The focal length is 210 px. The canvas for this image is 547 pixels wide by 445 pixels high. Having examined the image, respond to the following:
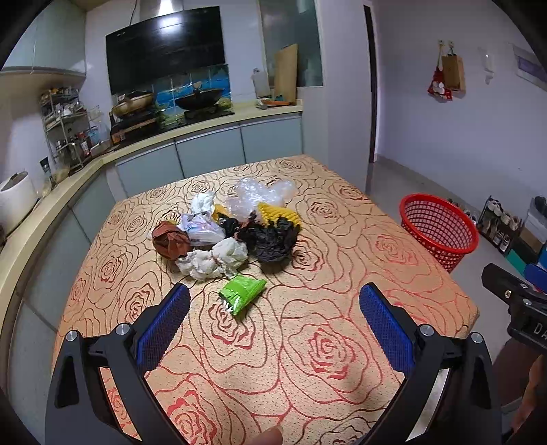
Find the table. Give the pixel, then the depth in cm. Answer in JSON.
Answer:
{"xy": [342, 342], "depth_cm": 19.3}

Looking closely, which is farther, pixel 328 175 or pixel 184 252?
pixel 328 175

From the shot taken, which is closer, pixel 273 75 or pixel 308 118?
pixel 308 118

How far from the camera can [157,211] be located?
457 millimetres

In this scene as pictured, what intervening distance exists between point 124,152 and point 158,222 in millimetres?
769

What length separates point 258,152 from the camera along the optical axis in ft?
3.83

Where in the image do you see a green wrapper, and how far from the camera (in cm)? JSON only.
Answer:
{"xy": [241, 294], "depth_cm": 23.0}

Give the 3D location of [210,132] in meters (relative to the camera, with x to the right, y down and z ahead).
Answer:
(-0.328, -0.500, 0.997)

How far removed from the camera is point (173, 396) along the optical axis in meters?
0.15

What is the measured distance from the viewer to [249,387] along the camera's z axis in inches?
6.39

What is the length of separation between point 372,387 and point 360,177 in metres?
1.26

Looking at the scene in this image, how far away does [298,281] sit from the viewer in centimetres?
26.6

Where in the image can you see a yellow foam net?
(279, 212)

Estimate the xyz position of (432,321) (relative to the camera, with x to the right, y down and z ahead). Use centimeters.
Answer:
(19.5, 11.5, 18.4)

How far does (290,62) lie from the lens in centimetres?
95.7

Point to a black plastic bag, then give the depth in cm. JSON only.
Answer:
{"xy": [274, 240], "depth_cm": 27.0}

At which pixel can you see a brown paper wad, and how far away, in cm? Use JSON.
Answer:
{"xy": [169, 241], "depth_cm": 24.5}

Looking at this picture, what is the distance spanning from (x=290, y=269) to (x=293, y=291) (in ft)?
0.12

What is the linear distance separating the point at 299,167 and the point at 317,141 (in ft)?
2.08

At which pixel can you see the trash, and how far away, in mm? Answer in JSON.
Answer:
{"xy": [226, 233], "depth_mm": 307}

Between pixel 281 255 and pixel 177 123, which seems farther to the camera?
pixel 177 123

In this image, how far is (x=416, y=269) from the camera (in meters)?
0.25

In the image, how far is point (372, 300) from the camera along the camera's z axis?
0.306 ft
